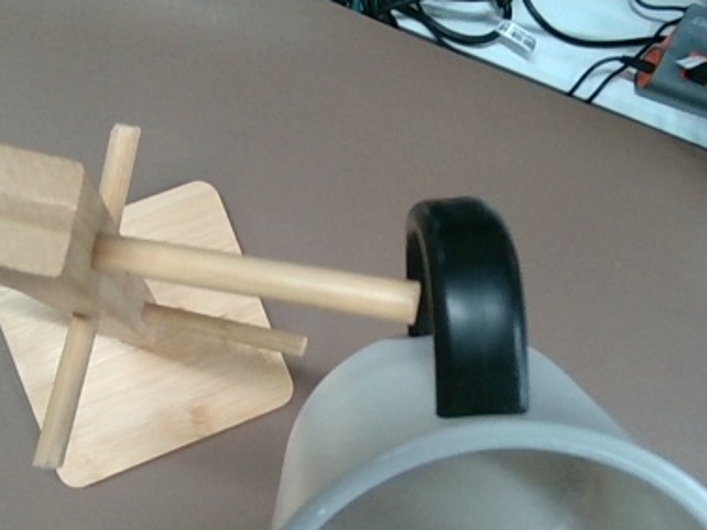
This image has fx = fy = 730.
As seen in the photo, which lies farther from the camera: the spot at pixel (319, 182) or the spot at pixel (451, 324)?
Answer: the spot at pixel (319, 182)
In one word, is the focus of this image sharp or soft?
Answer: Soft
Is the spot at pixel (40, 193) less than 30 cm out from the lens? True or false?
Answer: true
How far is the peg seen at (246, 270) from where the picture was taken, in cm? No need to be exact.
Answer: 17 cm
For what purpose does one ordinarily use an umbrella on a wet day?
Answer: One ordinarily uses an umbrella to stay dry in the rain.
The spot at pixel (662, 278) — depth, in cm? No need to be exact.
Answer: 56 cm
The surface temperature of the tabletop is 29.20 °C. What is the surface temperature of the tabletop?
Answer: The surface temperature of the tabletop is 29.20 °C.
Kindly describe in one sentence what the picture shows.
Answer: The picture shows a white mug with a black handle at the end of a peg on a wooden stand, with some cables visible in the background.
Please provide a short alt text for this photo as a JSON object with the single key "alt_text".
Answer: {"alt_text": "A white mug with a black handle beside a wooden peg stand on a brownish-grey surface"}
